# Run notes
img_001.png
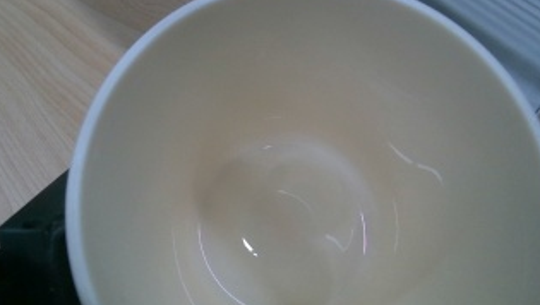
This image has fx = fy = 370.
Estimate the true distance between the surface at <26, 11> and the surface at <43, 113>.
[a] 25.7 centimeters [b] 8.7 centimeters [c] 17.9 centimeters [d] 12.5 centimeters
[b] 8.7 centimeters
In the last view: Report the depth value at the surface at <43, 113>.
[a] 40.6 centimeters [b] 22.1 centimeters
[b] 22.1 centimeters
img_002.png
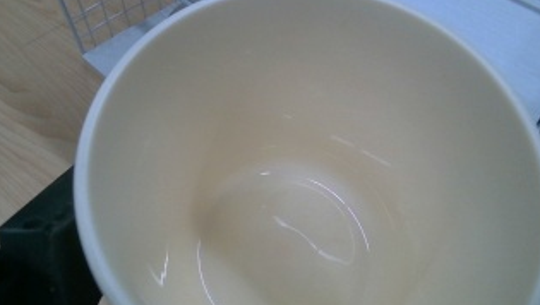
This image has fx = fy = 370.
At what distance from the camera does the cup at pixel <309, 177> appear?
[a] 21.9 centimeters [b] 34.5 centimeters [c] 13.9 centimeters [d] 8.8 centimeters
[c] 13.9 centimeters
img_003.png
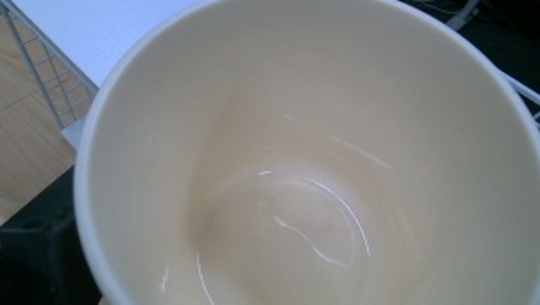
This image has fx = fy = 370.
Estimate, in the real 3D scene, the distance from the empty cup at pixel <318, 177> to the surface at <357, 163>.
1.6 centimeters
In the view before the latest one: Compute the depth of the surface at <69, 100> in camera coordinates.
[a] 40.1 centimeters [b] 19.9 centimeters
[a] 40.1 centimeters
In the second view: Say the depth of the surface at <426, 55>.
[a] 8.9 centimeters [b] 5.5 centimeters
[a] 8.9 centimeters
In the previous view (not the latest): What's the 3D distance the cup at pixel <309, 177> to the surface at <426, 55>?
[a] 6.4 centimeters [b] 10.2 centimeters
[a] 6.4 centimeters
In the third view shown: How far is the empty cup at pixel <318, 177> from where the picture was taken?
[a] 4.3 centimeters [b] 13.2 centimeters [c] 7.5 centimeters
[b] 13.2 centimeters
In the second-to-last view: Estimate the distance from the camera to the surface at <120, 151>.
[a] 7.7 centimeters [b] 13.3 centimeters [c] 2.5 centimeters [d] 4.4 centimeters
[a] 7.7 centimeters
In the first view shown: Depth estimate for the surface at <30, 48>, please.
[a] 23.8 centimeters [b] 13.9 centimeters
[a] 23.8 centimeters
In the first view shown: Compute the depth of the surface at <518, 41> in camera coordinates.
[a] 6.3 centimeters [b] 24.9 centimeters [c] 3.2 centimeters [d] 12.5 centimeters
[b] 24.9 centimeters
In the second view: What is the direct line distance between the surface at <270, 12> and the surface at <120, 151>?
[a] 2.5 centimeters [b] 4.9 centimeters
[b] 4.9 centimeters
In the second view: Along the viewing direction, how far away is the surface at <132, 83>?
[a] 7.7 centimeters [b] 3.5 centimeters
[a] 7.7 centimeters
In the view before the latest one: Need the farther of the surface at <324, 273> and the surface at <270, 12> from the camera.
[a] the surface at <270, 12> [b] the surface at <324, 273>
[b] the surface at <324, 273>
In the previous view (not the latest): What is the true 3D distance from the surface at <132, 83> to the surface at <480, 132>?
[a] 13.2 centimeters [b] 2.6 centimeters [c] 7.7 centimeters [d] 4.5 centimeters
[c] 7.7 centimeters
